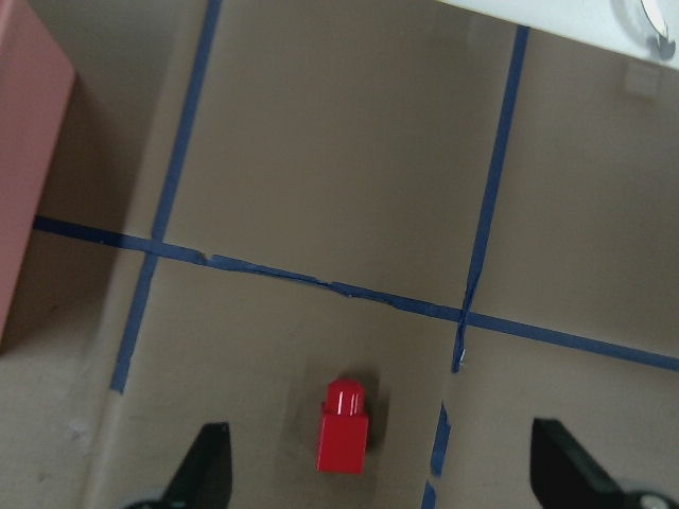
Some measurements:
<question>Give the 3D distance separating the spot at (x=196, y=485) and the spot at (x=346, y=478). Report lengths in millimetres. No need to be exact. Return JSON.</question>
<answer>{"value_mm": 275}</answer>
<question>As seen in the photo, which lies farther from the camera: the spot at (x=196, y=485) or the spot at (x=146, y=123)? Return JSON.</question>
<answer>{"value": "spot at (x=146, y=123)"}</answer>
<question>Along the viewing direction, how far away is the spot at (x=153, y=365), in millimetres? No need to be exact. Return JSON.</question>
<answer>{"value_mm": 351}</answer>
<question>Depth to the spot at (x=660, y=490), please. Report lengths in millimetres. No need to be exact. Return JSON.</question>
<answer>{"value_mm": 385}</answer>
